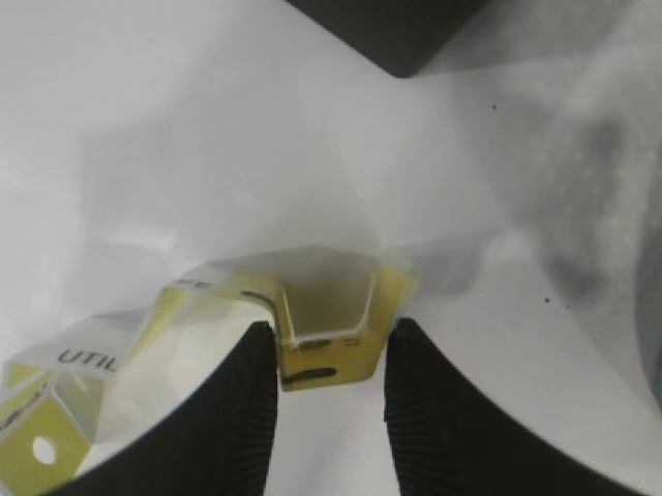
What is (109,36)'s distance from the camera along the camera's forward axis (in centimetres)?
14.1

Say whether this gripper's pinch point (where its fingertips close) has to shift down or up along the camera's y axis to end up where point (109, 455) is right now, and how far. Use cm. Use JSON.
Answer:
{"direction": "down", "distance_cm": 4.2}

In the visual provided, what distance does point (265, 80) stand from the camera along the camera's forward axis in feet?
0.47

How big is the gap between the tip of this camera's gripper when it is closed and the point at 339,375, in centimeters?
1.2

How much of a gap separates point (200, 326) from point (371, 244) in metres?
0.05

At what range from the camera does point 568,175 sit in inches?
5.84

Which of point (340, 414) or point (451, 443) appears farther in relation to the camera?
point (340, 414)

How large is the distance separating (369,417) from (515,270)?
0.06 meters

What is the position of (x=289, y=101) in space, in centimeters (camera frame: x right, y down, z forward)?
(-1.3, -3.6, 14.4)

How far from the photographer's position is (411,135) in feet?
0.48

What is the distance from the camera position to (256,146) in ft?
0.48

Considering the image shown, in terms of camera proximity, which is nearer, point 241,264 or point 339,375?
point 339,375

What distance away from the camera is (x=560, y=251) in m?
0.15

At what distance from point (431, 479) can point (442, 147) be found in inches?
3.72

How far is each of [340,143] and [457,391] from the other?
8.2cm

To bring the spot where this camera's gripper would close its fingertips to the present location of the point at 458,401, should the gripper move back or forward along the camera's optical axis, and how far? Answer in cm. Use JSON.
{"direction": "back", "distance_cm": 3.9}

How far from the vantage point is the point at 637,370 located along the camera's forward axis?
0.15 meters

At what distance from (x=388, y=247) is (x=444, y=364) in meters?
0.06

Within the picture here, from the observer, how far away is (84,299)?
0.15 meters

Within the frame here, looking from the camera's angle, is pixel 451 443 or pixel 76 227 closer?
pixel 451 443

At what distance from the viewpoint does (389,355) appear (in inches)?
4.32

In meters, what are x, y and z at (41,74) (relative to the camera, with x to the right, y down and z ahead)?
(-0.081, -0.043, 0.142)

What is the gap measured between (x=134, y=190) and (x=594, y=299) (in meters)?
0.14

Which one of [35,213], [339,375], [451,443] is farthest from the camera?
[35,213]

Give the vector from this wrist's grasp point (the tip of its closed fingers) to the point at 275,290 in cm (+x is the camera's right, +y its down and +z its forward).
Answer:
(-1.5, -0.7, 2.5)

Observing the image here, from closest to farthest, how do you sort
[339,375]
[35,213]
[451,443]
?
1. [451,443]
2. [339,375]
3. [35,213]

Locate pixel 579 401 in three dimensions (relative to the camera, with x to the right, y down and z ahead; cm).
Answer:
(7.5, 5.2, 15.5)
